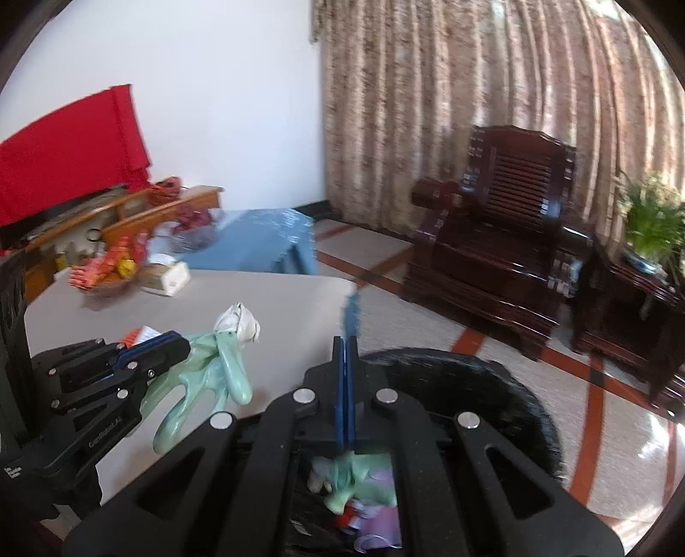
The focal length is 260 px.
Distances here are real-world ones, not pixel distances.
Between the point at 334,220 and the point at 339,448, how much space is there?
8.582 ft

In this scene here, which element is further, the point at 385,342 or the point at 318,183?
the point at 318,183

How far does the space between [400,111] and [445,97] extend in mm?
387

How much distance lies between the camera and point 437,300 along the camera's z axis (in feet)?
4.199

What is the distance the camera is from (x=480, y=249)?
3.494 feet

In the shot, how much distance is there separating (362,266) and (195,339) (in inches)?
61.43

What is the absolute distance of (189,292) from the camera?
1.760 feet

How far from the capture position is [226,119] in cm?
161.9

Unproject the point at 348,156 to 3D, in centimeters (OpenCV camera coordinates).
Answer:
(4.0, -110.7, 214.6)

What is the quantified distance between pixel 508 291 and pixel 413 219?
1205 mm

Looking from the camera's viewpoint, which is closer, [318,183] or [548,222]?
[548,222]

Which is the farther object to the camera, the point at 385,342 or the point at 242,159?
the point at 242,159

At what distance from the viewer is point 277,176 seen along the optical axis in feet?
7.202

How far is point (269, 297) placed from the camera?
51.3 cm

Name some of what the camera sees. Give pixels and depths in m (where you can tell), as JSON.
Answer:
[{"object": "thin blue scrap", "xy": [351, 317]}, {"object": "shiny tiled floor", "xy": [492, 343], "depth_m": 1.025}]

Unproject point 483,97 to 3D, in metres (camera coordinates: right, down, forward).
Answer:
(0.927, -1.225, 1.249)

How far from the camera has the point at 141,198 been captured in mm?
1247

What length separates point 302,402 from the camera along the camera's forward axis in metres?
0.075
